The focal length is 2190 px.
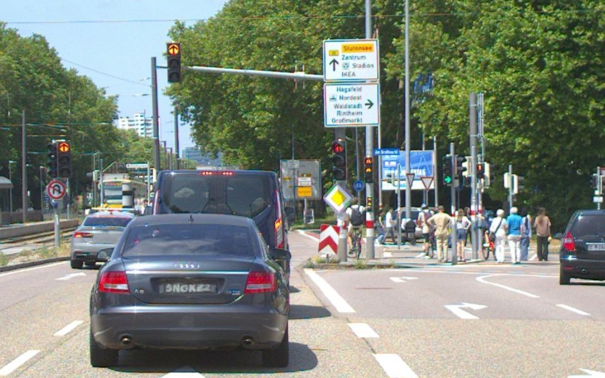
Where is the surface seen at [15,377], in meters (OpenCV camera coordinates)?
(-2.50, 1.63, 18.99)

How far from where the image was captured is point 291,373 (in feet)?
64.1

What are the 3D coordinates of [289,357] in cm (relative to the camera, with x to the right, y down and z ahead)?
(-12, 152, 1988)

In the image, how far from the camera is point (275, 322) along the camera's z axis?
63.9ft

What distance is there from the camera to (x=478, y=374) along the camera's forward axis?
19976 millimetres

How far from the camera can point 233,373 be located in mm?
19434

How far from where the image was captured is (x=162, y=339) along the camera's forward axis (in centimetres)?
1948

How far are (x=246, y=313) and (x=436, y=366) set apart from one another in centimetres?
229

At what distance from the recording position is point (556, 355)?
2230 cm

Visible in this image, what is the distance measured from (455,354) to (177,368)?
359 cm

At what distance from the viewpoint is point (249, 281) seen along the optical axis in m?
19.5

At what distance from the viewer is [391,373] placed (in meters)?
19.8

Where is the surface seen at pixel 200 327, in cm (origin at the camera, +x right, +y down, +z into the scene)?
(-89, 121, 1921)

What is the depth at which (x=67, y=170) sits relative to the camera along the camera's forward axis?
67.4 m
